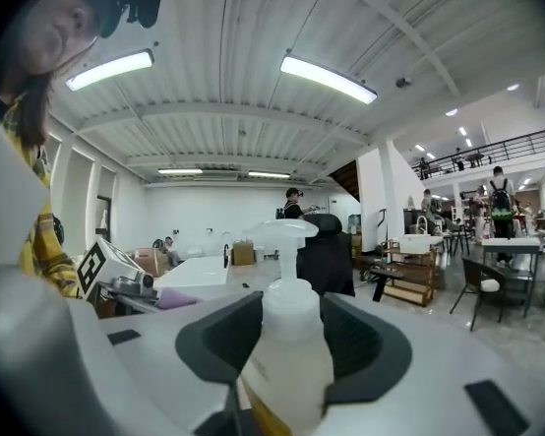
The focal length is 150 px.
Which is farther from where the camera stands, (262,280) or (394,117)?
(262,280)

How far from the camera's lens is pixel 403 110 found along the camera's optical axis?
5.292 feet

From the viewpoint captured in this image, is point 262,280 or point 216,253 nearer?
point 262,280

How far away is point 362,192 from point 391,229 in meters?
1.213

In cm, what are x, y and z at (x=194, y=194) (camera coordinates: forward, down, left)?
(479.6, -79.4, 265.3)

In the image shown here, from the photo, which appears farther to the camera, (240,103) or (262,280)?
(262,280)

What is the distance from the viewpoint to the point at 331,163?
12.453 ft

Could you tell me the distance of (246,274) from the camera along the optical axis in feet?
12.002

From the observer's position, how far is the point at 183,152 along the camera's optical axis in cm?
333.5

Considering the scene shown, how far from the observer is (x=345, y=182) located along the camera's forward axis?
4.125 metres

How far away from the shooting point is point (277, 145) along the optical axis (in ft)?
10.846

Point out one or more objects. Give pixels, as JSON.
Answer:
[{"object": "soap dispenser", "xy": [290, 353]}]

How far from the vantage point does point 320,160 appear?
4.055 metres

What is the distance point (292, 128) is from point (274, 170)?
178.6cm

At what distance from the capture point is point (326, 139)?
2.616 meters

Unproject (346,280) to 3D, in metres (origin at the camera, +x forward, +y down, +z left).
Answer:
(0.969, 0.475, -0.546)

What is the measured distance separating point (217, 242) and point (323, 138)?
442.3 cm

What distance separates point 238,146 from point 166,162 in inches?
78.11
